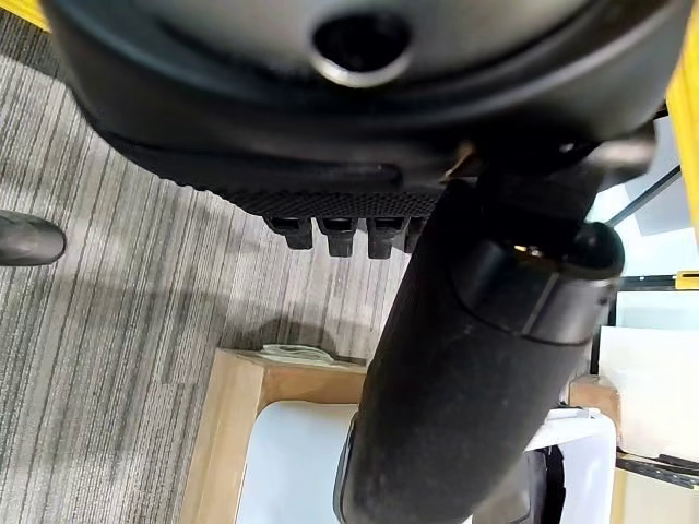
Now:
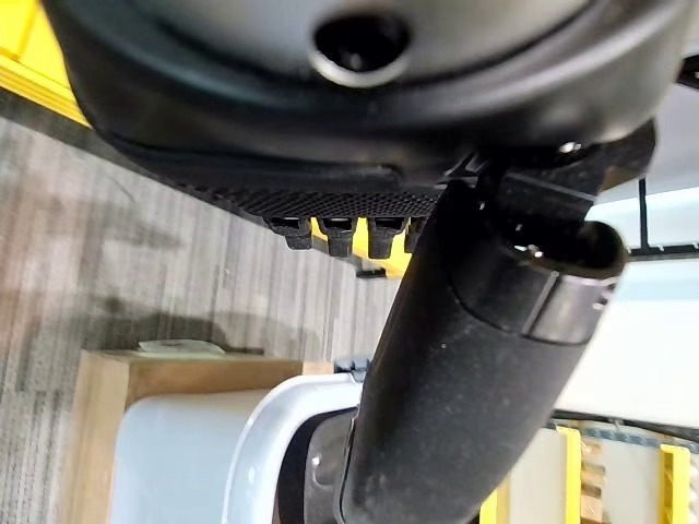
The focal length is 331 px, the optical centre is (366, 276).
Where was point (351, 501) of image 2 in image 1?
on the gripper
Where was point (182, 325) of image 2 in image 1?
[298, 331]
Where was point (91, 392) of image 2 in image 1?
[221, 388]
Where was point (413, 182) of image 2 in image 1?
on the gripper
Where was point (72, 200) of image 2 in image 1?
[217, 209]
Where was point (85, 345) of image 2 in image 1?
[219, 344]
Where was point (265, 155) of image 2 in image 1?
on the gripper
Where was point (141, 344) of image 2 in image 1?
[264, 346]
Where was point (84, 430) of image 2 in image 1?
[213, 425]
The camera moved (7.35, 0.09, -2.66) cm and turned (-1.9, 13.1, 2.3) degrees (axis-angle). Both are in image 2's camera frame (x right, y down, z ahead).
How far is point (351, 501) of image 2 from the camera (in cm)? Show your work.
Same point in image 1: it moves with the camera, so can't triangulate
Depth by eye ≈ 8.8 cm
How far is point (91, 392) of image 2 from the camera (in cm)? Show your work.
Same point in image 1: (221, 388)
Lens distortion: small
With the camera's turn undone = (221, 388) rotated by (1.9, -13.1, -2.3) degrees = (127, 399)
Disparity in x = 127 - 91 = 36 px
Pixels from centre = 127 - 366 = -239 px
Depth = (focal length · move right - pixels from centre · move ahead) / disparity = (331 · 7.35 - (-239) · (-2.66)) / 36 = (2432.85 - 635.74) / 36 = 1797.11 / 36 = 49.9 cm
